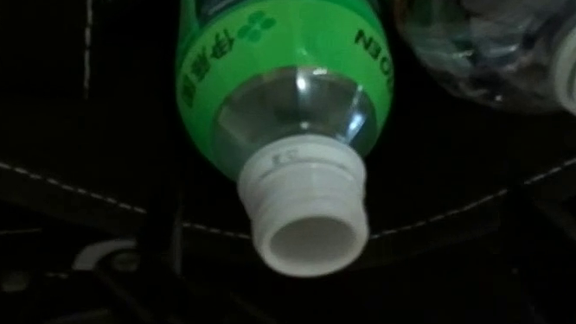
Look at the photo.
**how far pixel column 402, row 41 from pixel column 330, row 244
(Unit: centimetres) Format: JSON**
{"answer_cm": 8.0}

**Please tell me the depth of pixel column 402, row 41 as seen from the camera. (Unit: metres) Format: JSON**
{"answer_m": 0.202}

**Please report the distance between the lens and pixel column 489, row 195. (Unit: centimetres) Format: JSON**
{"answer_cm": 18.9}

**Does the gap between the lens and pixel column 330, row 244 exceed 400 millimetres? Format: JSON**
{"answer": false}

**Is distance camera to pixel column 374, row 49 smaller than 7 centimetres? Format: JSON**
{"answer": false}

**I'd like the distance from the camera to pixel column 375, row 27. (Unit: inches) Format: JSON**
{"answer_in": 7.3}

